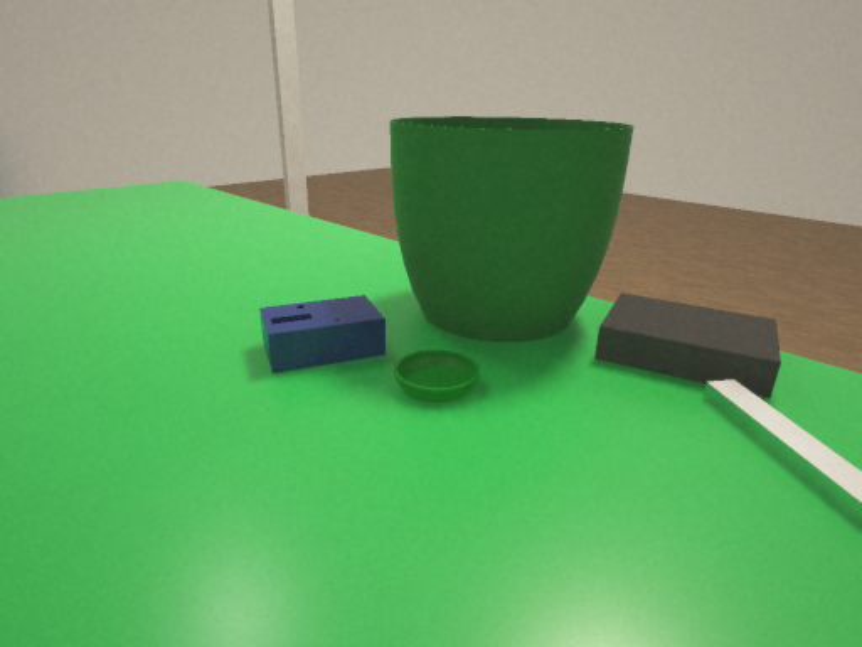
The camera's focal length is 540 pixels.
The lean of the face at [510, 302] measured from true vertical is 17°.
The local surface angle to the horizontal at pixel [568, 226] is 86°.
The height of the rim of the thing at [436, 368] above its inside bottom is 1.1 cm.
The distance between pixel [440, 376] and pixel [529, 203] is 14.8 cm.
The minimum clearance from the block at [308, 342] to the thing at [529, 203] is 4.6 cm.
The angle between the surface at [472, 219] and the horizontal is 86°.
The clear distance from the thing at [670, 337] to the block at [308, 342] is 17.6 cm.
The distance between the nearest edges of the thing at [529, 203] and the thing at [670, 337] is 2.5 cm.
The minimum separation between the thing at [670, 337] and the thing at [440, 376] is 10.9 cm.
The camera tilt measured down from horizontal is 23°.
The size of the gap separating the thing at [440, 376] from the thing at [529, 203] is 4.7 cm.
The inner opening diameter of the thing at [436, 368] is 5.9 cm.
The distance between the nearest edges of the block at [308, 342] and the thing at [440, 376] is 3.1 cm.
